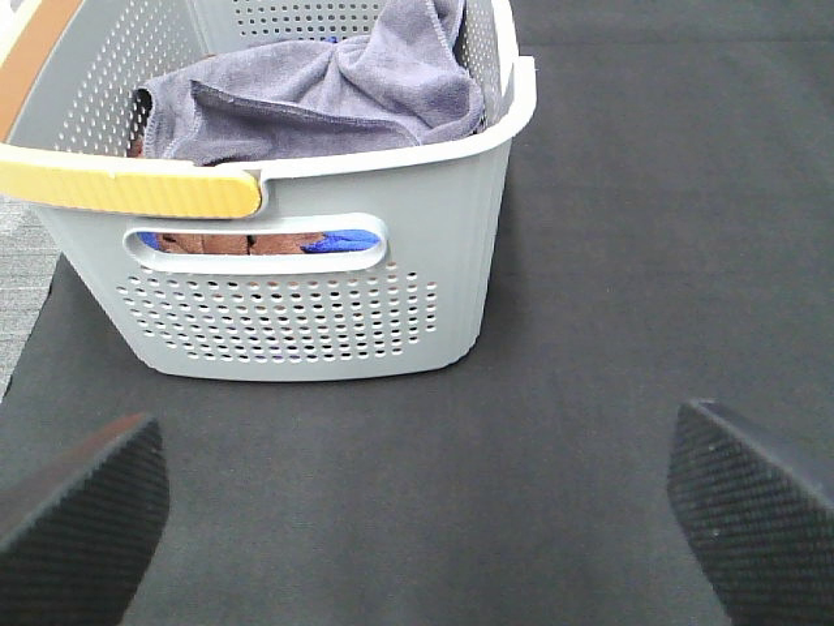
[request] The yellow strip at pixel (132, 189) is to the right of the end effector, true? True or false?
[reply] False
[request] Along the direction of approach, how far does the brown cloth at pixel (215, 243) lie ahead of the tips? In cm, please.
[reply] 30.1 centimeters
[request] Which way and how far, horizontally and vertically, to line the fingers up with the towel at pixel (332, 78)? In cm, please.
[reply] 5.7 centimeters to the left, 4.4 centimeters up
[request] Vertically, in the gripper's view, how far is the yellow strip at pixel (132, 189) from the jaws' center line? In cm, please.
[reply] 1.4 centimeters up
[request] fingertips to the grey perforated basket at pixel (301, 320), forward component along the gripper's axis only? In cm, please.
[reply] 22.3 centimeters
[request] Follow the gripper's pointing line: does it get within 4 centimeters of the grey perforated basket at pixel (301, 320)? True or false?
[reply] False
